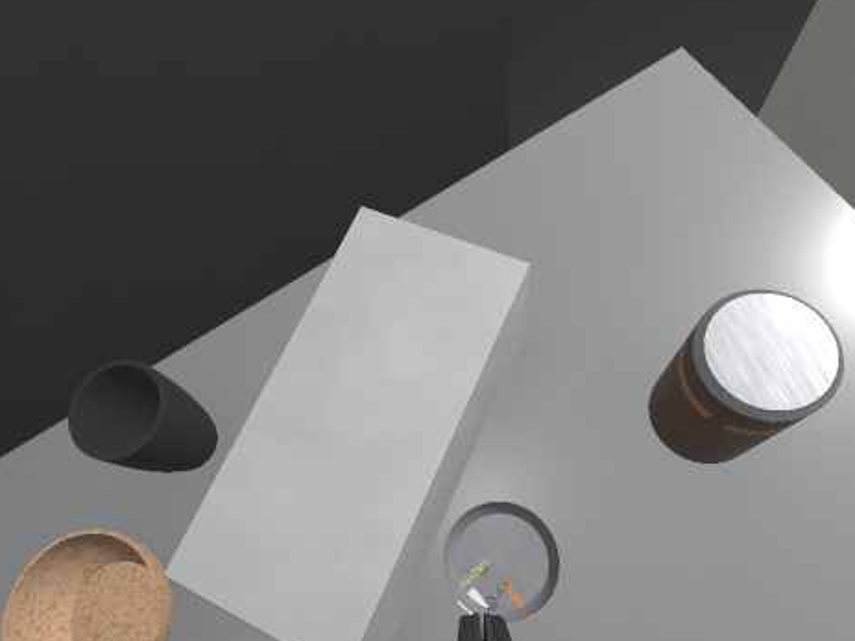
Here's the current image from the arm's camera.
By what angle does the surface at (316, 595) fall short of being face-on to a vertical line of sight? ~0°
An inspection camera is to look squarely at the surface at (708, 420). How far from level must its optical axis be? ~0°
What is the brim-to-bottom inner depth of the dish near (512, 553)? ~0.011 m
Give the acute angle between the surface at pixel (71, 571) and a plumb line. ~30°
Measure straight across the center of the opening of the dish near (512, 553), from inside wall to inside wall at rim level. ~0.068 m
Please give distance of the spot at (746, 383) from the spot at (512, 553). ~0.176 m
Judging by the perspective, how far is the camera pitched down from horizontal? ~67°
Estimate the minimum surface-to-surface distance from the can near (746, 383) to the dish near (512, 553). ~0.090 m
